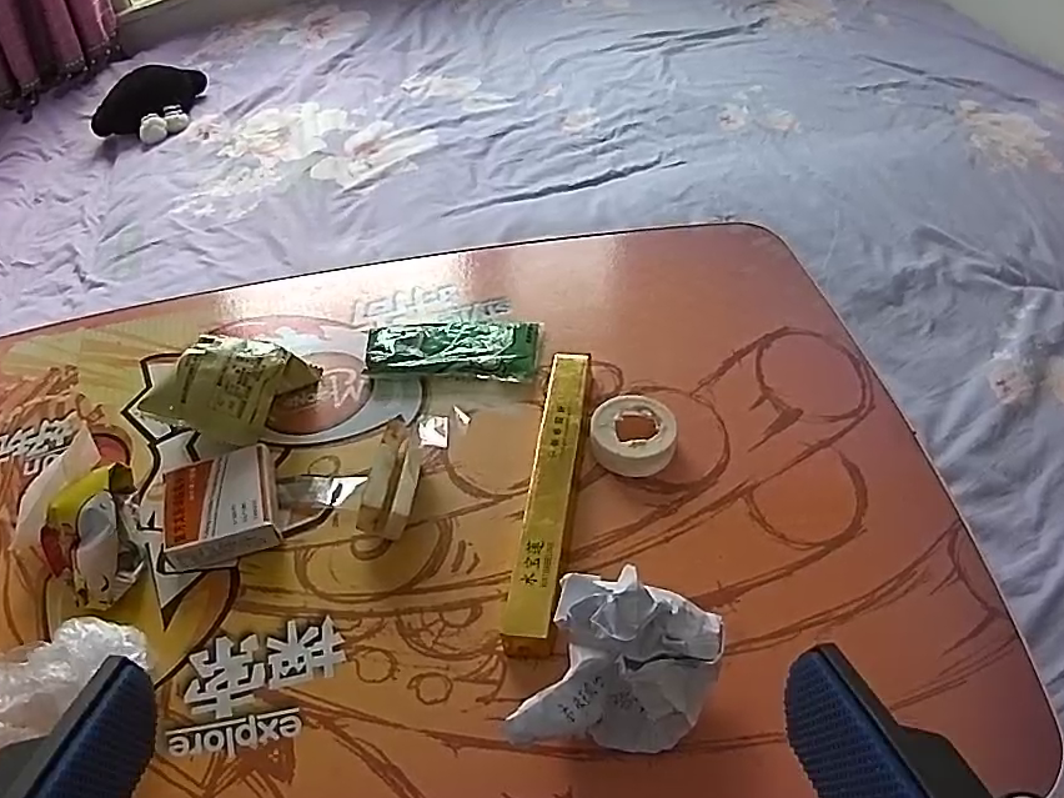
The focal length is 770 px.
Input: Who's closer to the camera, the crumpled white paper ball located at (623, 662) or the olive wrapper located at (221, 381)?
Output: The crumpled white paper ball
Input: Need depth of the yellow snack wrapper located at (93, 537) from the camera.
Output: 30.5 centimeters
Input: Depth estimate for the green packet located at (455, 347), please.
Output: 39.2 centimeters
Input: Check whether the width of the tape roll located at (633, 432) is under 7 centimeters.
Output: Yes
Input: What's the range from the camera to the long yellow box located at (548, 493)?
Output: 31.5 centimeters
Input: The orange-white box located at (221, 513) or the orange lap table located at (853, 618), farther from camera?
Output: The orange-white box
